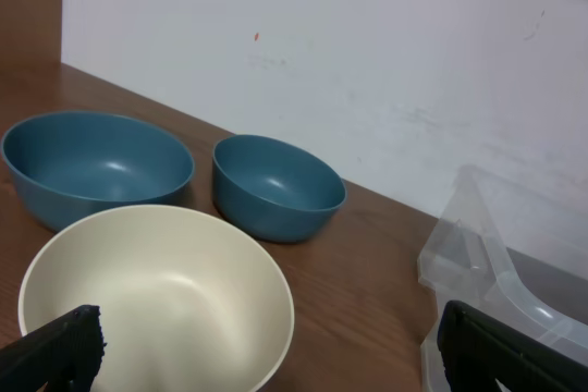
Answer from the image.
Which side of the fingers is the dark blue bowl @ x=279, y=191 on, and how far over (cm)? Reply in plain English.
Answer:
2 cm right to line up with the dark blue bowl @ x=279, y=191.
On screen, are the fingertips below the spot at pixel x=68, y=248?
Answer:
Yes.
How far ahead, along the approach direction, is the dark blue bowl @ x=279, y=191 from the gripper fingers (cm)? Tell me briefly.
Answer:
Around 37 cm to go.
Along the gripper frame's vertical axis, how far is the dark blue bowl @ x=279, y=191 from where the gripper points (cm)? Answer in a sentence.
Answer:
The gripper's vertical error to the dark blue bowl @ x=279, y=191, expressed in its own frame, is 14 cm down.
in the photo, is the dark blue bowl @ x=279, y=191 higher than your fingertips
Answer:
Yes.
